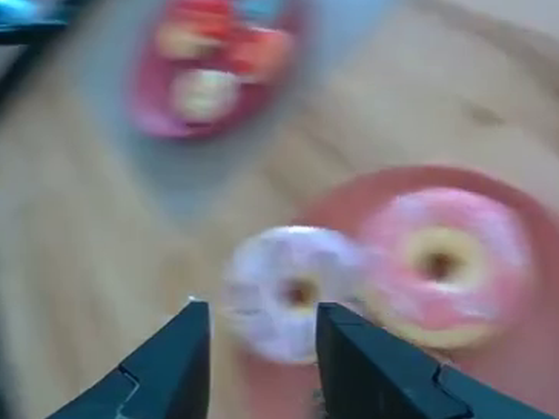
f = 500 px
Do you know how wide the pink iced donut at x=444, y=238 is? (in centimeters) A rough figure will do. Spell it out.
Seven centimetres
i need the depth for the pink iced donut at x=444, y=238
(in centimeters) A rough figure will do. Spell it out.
Twenty-five centimetres
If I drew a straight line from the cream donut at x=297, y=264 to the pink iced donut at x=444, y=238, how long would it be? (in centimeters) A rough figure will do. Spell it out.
Eight centimetres
